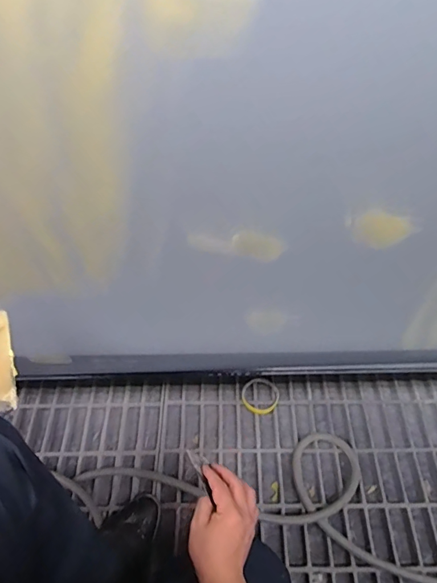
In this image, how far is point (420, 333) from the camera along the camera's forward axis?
1.814ft

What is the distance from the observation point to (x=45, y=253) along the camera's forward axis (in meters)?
0.45

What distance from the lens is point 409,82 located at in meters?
0.34

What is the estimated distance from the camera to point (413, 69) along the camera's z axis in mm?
337

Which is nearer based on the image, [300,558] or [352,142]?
[352,142]

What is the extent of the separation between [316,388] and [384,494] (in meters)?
0.25

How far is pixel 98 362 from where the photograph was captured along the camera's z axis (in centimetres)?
60.8

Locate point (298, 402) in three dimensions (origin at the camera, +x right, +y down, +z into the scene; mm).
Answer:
(175, 243, 936)

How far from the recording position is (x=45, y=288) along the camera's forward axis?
19.10 inches

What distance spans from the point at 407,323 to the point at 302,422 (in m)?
0.44

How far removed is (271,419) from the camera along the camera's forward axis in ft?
3.05

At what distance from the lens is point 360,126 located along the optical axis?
369 mm

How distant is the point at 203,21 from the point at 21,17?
111mm

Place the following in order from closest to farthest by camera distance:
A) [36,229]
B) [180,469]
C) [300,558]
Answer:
[36,229] < [300,558] < [180,469]

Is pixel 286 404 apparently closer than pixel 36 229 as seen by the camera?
No

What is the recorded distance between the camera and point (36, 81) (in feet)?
1.01

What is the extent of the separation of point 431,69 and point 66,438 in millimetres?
888

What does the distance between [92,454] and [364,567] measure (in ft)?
1.80

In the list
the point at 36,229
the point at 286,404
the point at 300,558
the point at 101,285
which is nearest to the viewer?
the point at 36,229

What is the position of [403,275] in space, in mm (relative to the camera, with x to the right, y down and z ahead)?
(198, -16, 471)

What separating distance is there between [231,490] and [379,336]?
0.27 metres

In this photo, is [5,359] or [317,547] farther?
[317,547]

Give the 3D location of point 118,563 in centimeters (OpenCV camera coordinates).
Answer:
(-15.5, 42.4, 65.0)
